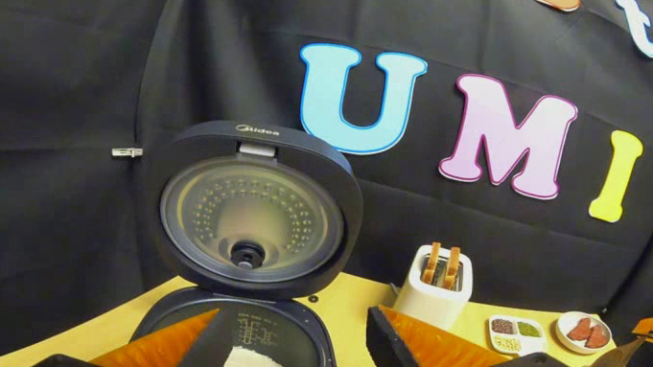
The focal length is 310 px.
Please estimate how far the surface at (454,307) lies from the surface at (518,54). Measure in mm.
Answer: 696
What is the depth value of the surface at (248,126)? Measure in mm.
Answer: 254
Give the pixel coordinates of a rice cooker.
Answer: (251,274)
